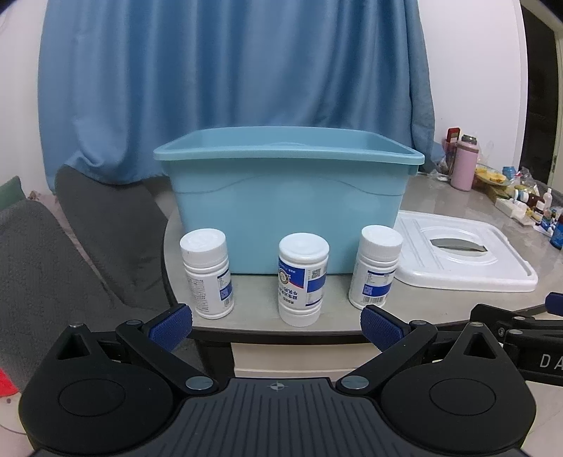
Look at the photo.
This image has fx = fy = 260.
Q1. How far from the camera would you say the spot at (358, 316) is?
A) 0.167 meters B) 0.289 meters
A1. B)

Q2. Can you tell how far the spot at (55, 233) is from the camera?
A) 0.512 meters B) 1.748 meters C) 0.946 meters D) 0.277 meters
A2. A)

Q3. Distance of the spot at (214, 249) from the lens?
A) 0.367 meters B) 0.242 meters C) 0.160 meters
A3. B)

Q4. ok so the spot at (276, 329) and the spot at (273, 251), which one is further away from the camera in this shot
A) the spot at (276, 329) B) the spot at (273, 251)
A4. B)

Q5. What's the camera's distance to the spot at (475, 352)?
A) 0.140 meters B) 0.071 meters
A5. B)

